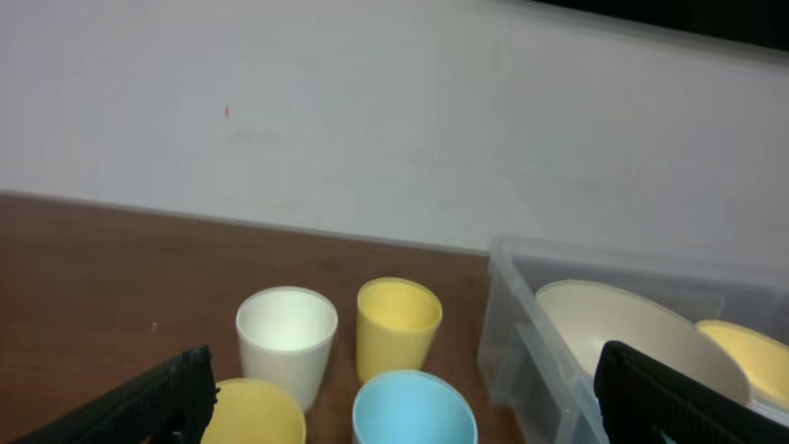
Would the small yellow plastic bowl seen at (259, 417) sit on the left once the photo is rotated through 180 degrees?
=> No.
With columns numbered from the right edge, is the column shift that would bring the small yellow plastic bowl seen at (259, 417) to the centre negative or positive?
=> Negative.
